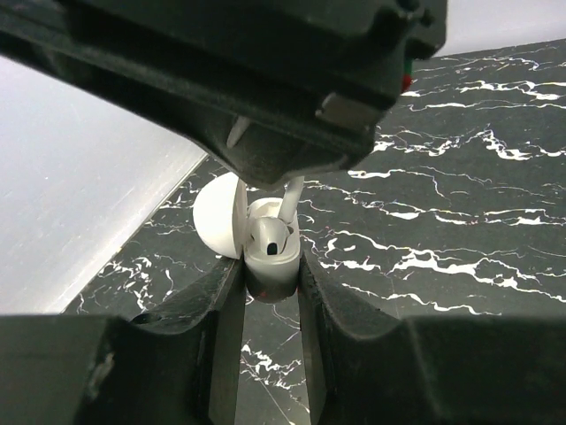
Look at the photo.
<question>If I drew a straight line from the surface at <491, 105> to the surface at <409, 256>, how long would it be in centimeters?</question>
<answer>About 24.2 cm.</answer>
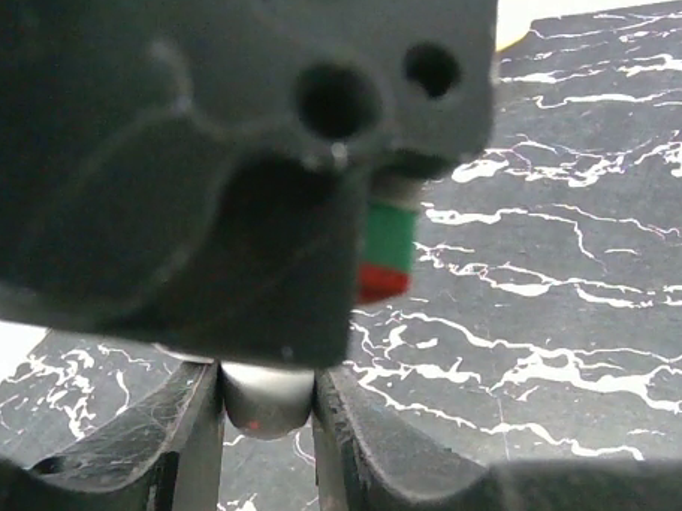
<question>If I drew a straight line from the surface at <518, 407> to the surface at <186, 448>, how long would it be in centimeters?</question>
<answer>About 24.2 cm.</answer>
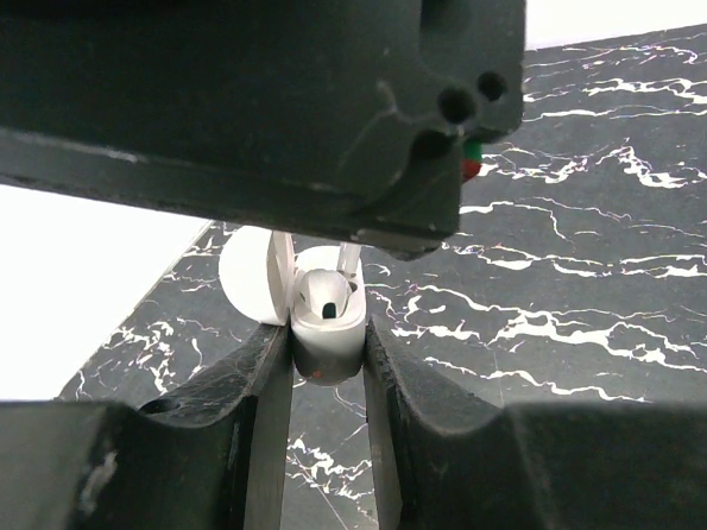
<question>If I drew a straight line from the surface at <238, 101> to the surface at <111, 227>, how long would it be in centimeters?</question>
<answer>About 53.6 cm.</answer>
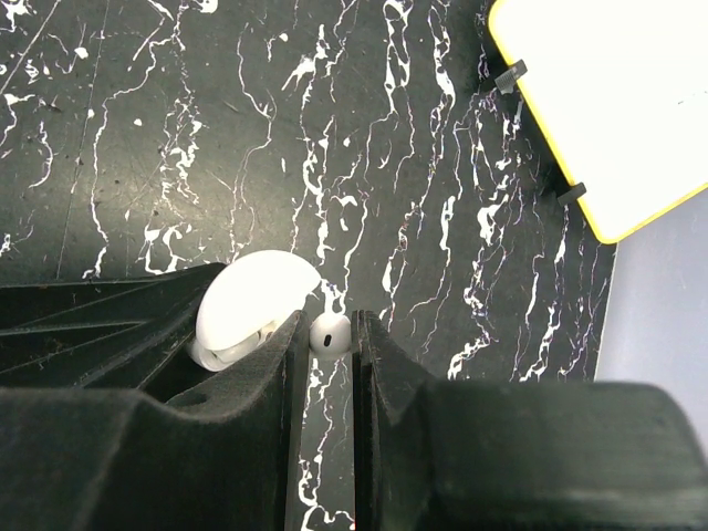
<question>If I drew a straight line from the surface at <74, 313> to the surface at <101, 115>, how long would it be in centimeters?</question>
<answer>About 18.5 cm.</answer>
